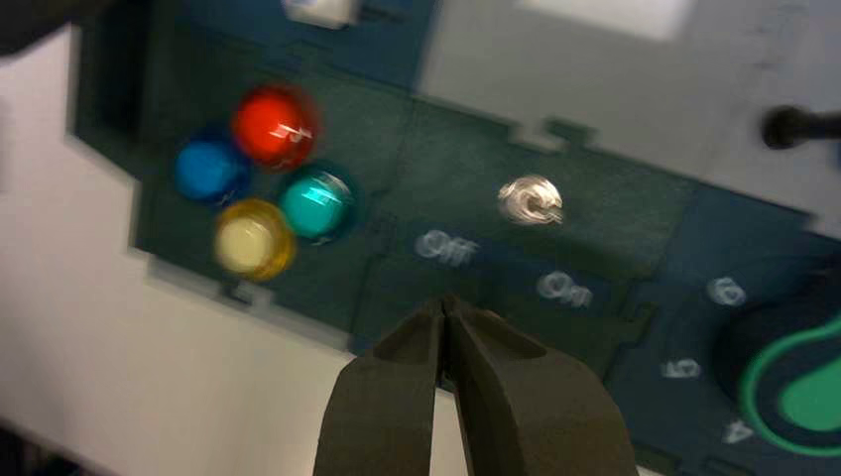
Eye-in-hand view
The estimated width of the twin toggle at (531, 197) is 2 centimeters.
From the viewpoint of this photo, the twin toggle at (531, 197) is 15 centimeters away.
